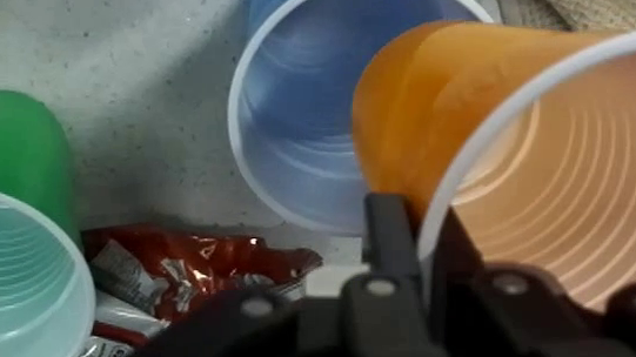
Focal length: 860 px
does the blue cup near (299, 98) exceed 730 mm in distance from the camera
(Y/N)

N

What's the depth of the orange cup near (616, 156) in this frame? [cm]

22.3

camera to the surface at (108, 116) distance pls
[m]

0.384

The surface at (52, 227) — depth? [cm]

27.2

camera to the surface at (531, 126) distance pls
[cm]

24.7

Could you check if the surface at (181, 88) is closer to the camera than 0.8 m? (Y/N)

Y

